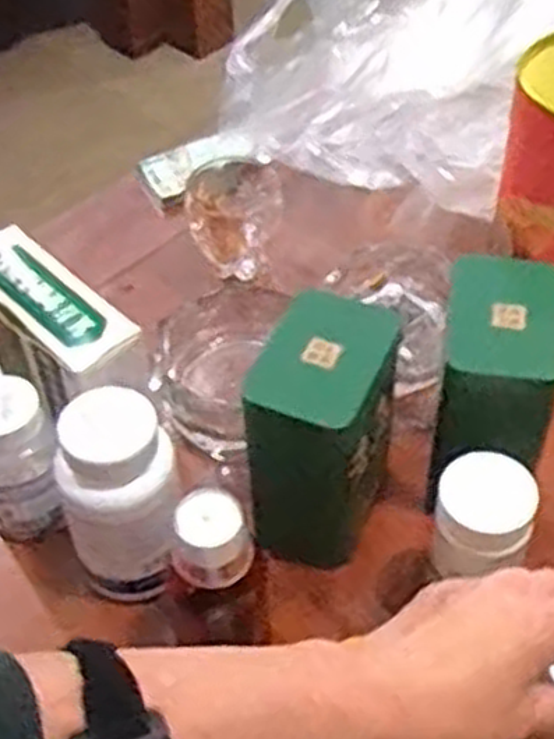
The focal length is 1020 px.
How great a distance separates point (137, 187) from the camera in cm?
83.6

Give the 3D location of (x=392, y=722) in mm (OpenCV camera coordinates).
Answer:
(43, 132, 379)

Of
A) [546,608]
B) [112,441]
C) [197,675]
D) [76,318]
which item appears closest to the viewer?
[197,675]

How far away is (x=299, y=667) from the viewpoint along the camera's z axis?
0.383 meters

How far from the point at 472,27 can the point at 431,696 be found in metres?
0.537

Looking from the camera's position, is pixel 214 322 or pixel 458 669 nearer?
pixel 458 669

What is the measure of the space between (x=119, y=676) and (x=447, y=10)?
574 millimetres

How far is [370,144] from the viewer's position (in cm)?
79.9

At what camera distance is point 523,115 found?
608 millimetres

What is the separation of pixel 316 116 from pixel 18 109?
1.068 meters

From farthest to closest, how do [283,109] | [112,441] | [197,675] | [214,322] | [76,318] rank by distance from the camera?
[283,109], [214,322], [76,318], [112,441], [197,675]

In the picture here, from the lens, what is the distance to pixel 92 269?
0.783 metres

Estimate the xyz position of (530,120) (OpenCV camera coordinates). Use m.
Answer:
(0.151, -0.148, 0.606)

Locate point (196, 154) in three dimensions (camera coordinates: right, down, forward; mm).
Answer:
(-66, -176, 829)

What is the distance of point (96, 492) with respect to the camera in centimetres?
52.1

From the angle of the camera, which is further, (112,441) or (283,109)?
(283,109)

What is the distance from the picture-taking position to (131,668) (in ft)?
1.158

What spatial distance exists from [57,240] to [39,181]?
0.890m

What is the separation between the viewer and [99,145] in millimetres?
1693

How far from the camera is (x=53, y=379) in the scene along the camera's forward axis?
583mm

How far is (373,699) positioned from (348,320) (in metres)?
0.224

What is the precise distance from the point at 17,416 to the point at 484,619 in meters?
0.288

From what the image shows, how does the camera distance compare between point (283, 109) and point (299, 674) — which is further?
point (283, 109)
